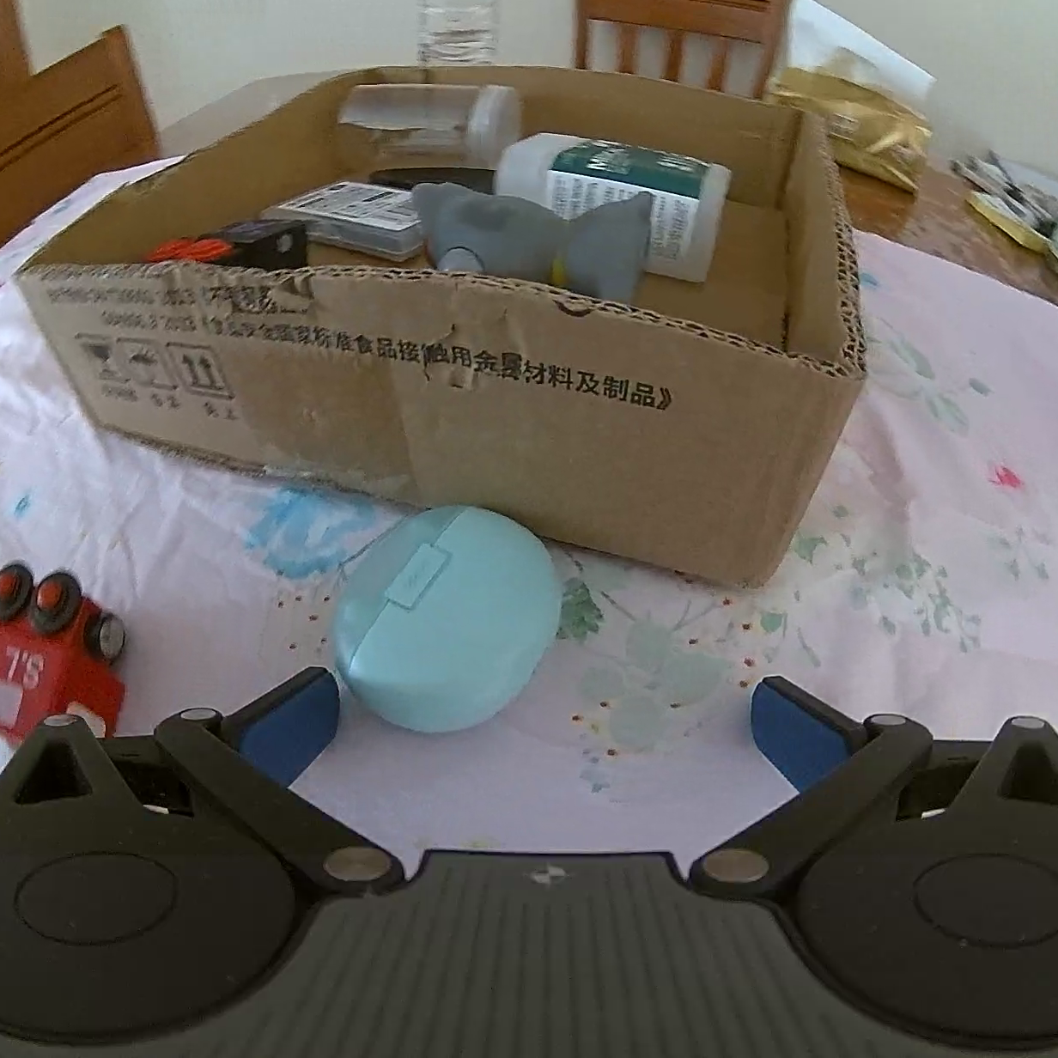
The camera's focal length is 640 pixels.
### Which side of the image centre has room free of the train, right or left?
right

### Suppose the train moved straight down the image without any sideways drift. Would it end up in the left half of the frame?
yes

